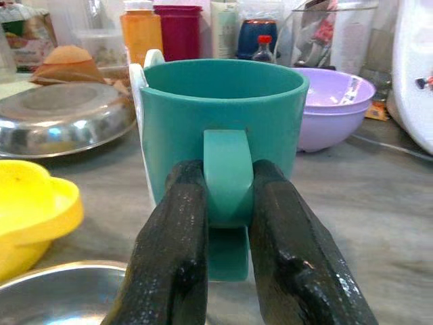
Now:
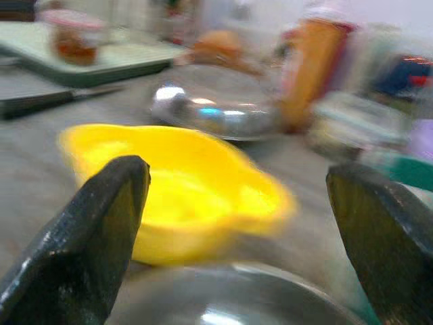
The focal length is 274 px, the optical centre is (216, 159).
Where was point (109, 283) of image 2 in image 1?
on the gripper
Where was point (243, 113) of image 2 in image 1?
[89, 121]
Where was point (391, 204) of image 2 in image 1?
on the gripper
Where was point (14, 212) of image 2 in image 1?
out of view
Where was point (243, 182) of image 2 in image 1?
[53, 194]
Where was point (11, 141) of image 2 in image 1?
out of view
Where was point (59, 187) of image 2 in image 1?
out of view
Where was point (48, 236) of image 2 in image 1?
on the gripper
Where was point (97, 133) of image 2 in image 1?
out of view
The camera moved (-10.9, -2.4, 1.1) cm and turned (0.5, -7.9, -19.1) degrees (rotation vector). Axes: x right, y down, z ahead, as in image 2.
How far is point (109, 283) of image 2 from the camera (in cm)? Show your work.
In image 1: it moves with the camera, so can't triangulate
Estimated depth ≈ 6.8 cm
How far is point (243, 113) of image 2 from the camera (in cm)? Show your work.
In image 1: (89, 121)
Lens distortion: small
Without the rotation = (89, 121) rotated by (-0.5, 7.9, 19.1) degrees = (150, 94)
Shift in x = 150 - 243 = -93 px
Pixels from centre = 150 - 216 = -66 px
Depth = (focal length * move right - pixels from centre * move ahead) / shift = (274 * (-10.9) - (-66) * 1.1) / (-93) = (-2986.6 - (-72.6)) / (-93) = -2914 / (-93) = 31.3 cm
